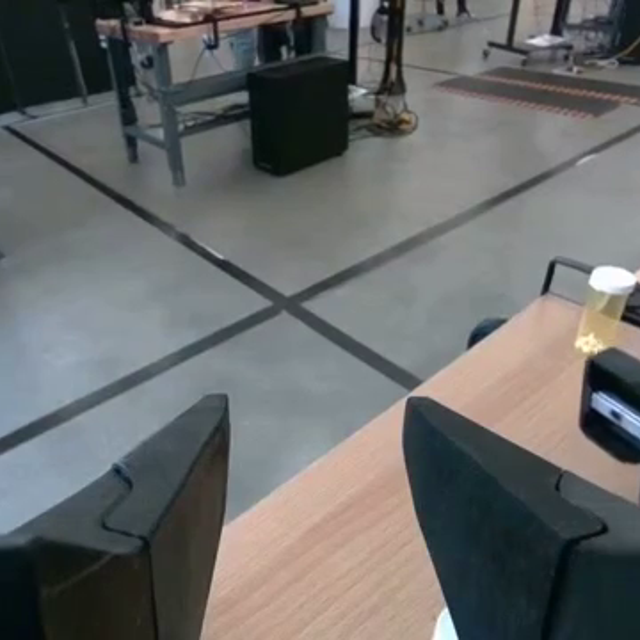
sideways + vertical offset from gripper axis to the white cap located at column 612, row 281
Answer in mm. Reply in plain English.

Move 215 mm right and 48 mm down.

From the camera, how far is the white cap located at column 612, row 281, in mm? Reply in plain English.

Roughly 381 mm.

